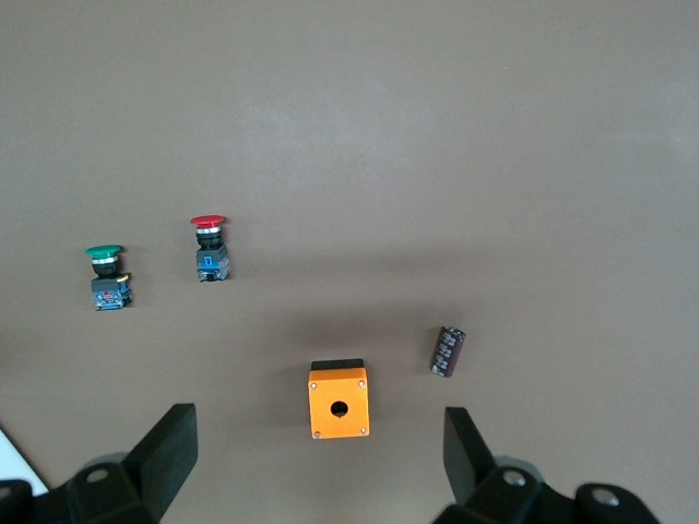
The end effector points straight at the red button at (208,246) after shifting six inches left and two inches up.
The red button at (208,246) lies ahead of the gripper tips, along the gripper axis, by fourteen inches.
